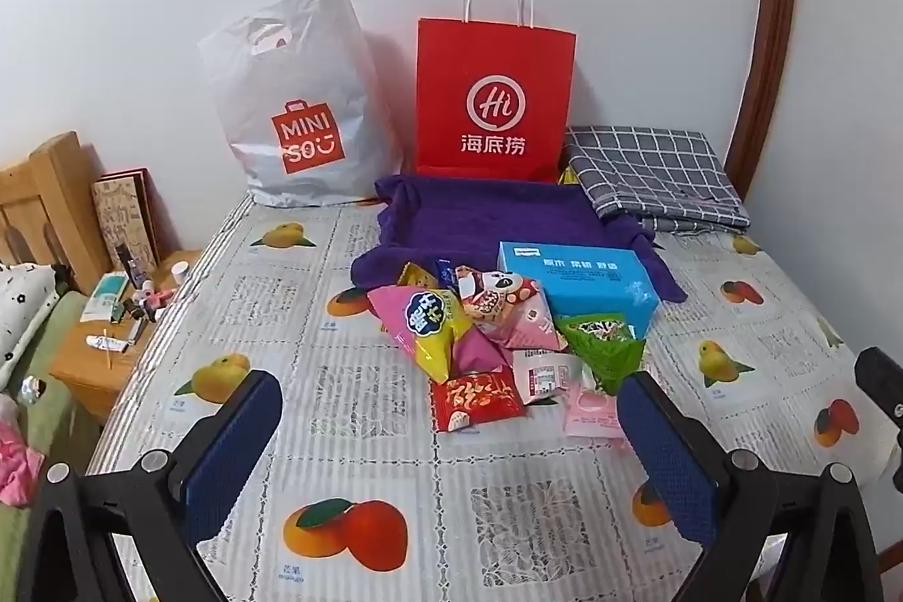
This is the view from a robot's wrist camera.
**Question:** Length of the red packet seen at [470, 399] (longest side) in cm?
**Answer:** 6.5 cm

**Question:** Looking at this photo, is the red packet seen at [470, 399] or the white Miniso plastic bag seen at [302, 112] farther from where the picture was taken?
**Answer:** The white Miniso plastic bag

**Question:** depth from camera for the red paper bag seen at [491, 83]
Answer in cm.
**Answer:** 52.5 cm

